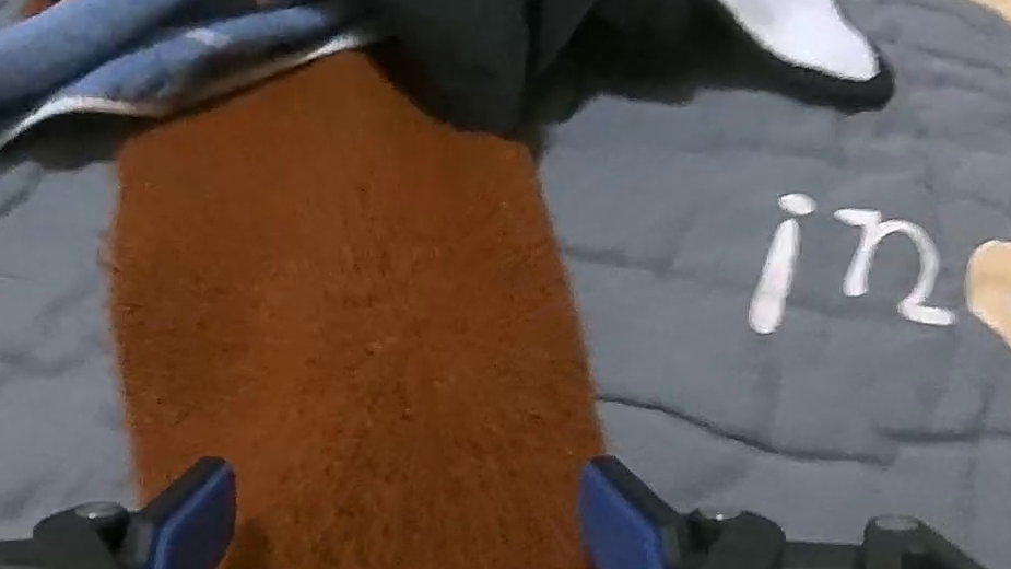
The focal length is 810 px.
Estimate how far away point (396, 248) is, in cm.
25.3
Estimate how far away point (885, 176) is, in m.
0.284
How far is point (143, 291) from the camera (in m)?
0.249
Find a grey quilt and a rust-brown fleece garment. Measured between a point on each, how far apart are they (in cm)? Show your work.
Grey quilt: at (998, 308), depth ≈ 23.2 cm
Rust-brown fleece garment: at (342, 298), depth ≈ 23.8 cm
Difference in the image plane ≈ 22.7 cm
Depth difference = 23.8 − 23.2 = 0.6 cm
Straight-line distance = √(difference in the image plane² + depth difference²) = √(22.7² + 0.6²) = 22.7 cm
